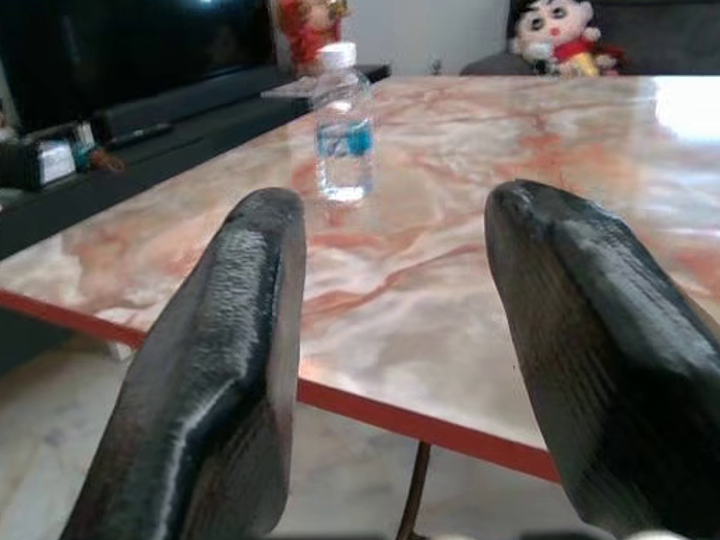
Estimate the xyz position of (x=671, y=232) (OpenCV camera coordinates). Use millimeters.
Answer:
(226, -28, 421)

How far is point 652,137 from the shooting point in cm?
62.7

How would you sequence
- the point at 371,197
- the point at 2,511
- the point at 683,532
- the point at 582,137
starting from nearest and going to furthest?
the point at 683,532 < the point at 371,197 < the point at 582,137 < the point at 2,511

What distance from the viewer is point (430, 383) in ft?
0.955

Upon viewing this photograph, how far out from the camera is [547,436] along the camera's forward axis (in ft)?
0.264

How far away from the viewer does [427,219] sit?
0.472 metres

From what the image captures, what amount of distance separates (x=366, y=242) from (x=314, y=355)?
0.145 m

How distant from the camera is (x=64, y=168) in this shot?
3.868 ft

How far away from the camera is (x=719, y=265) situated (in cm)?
37.6

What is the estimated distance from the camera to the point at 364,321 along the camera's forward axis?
1.132ft

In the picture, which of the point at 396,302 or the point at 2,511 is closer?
the point at 396,302

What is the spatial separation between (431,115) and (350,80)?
329 mm

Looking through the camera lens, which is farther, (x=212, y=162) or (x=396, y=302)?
(x=212, y=162)

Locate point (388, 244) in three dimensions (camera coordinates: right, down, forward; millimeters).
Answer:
(21, -19, 434)

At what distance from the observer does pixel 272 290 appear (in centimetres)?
6.4

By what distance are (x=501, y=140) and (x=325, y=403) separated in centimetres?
45.8

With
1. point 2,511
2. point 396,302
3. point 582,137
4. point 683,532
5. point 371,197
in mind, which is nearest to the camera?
point 683,532

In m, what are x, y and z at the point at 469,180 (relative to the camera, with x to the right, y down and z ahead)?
(0.103, -0.085, 0.543)

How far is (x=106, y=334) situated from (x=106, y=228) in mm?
176

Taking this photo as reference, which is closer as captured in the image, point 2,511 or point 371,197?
point 371,197

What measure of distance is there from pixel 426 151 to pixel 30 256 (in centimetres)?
41.2

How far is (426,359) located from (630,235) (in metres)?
0.242

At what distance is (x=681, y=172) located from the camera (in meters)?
0.527
